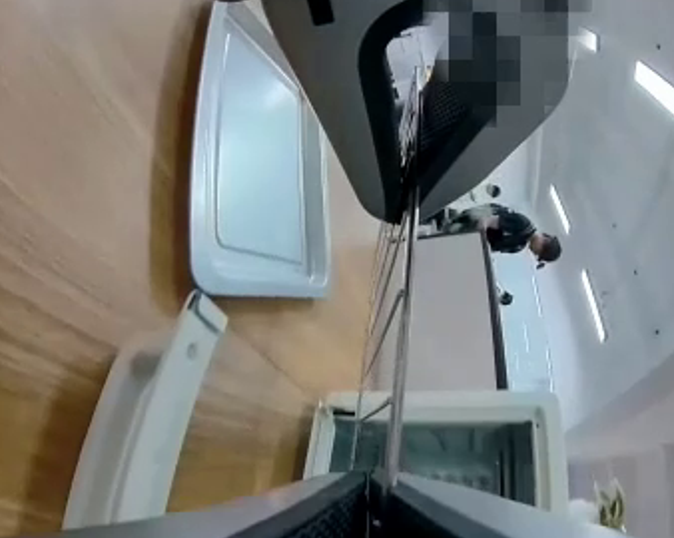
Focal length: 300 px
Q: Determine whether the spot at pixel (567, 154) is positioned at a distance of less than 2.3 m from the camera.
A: Nope.
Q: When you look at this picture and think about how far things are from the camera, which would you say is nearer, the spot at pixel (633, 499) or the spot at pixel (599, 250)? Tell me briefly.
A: Looks like the spot at pixel (633, 499).
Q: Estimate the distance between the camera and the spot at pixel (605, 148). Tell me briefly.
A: About 3.38 m from the camera.
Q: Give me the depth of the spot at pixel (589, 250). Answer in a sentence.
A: I'd say 4.08 m.
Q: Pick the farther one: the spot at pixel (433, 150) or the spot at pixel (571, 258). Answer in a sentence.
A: The farther one is the spot at pixel (571, 258).
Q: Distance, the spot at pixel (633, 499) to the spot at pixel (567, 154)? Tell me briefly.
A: Approximately 5.61 m.
